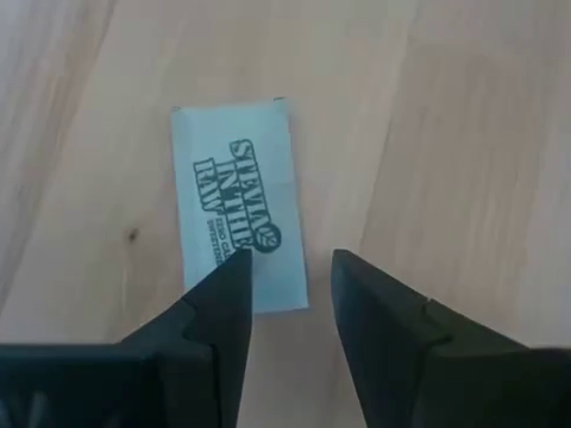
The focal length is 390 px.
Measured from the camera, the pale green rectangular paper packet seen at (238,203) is 4.5 inches away.
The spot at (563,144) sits 5.0 inches from the camera.
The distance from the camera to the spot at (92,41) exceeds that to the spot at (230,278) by 1.4 inches.
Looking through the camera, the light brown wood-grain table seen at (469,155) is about 4.9 inches away.
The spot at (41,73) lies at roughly 4.6 inches from the camera.
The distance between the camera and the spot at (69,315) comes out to 4.1 inches.
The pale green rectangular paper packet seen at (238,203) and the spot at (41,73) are 3.0 inches apart.
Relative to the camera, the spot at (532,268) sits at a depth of 4.7 inches.
